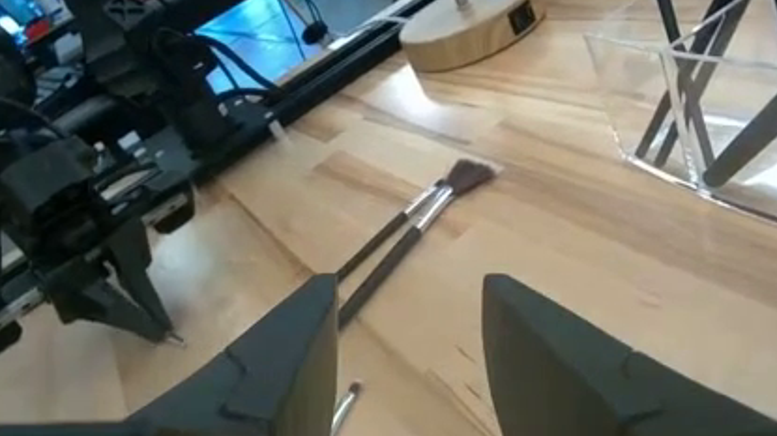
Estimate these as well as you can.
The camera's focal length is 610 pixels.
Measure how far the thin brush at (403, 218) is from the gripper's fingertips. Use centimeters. Around 28.1 centimeters, I'd say.
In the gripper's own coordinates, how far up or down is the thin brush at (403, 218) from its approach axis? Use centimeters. The gripper should go 9.5 centimeters down.
